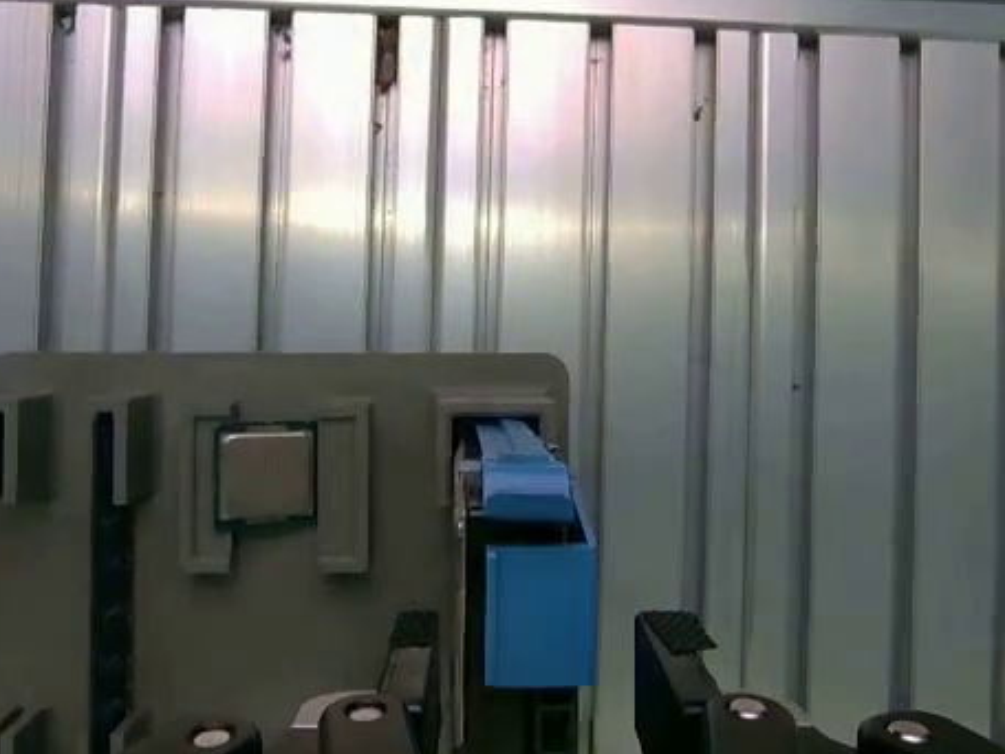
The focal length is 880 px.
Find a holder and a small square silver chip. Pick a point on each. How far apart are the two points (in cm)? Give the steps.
Holder: at (56, 408), depth ≈ 30.7 cm
Small square silver chip: at (261, 477), depth ≈ 30.1 cm
Offset in the image plane ≈ 7.7 cm
Depth offset = 30.7 - 30.1 = 0.6 cm
Total distance = √(offset in the image plane² + depth offset²) = √(7.7² + 0.6²) = 7.7 cm
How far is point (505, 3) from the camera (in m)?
0.328
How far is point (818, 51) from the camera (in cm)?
33.4
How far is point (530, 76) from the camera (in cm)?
32.9
